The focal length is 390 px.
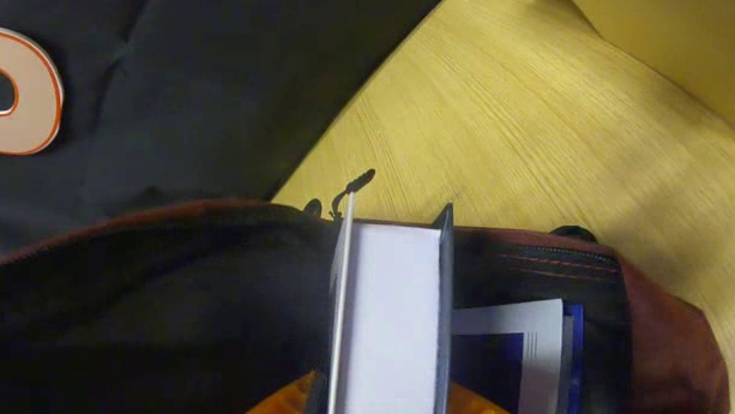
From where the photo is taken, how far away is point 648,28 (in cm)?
15.4

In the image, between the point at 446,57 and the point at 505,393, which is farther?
the point at 446,57

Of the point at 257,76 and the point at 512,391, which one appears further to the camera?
the point at 257,76

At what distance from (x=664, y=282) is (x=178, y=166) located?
1.870 ft

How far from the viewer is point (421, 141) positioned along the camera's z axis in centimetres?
40.9

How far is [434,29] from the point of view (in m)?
0.436

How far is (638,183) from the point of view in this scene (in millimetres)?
216

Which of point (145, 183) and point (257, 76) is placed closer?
point (257, 76)

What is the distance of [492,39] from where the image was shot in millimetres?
362

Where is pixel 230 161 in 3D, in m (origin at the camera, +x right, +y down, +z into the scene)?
(-0.196, -0.076, 0.531)

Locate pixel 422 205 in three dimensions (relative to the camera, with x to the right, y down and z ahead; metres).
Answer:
(0.054, -0.002, 0.380)

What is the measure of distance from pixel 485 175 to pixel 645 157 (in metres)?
0.145

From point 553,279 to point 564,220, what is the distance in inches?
2.92

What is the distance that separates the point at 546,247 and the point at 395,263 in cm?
12.6

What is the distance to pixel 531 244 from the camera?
0.705 ft

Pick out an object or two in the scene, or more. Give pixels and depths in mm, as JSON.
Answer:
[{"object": "maroon schoolbag", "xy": [668, 383], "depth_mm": 132}]

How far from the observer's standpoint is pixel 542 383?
185 mm

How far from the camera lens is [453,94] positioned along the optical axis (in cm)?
39.0
